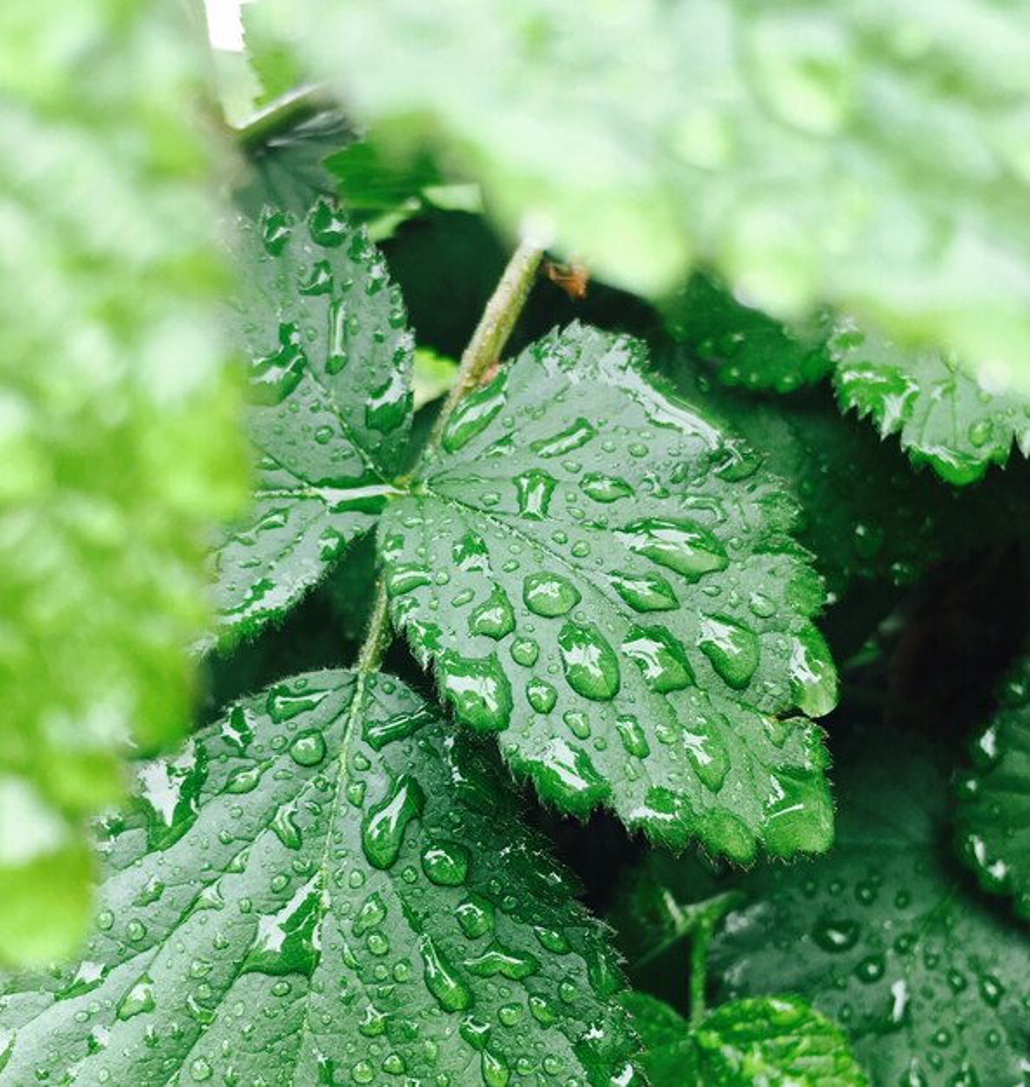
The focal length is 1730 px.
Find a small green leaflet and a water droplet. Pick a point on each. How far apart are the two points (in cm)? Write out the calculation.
Small green leaflet: at (620, 603), depth ≈ 14.2 cm
Water droplet: at (676, 546), depth ≈ 14.4 cm
Difference in the image plane ≈ 0.7 cm
Depth difference = 14.4 - 14.2 = 0.2 cm
Distance = √(difference in the image plane² + depth difference²) = √(0.7² + 0.2²) = 0.7 cm
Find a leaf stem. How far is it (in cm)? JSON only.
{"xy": [492, 329], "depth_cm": 16.7}
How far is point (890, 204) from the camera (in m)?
0.076
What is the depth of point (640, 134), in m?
0.076
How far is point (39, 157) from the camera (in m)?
0.074
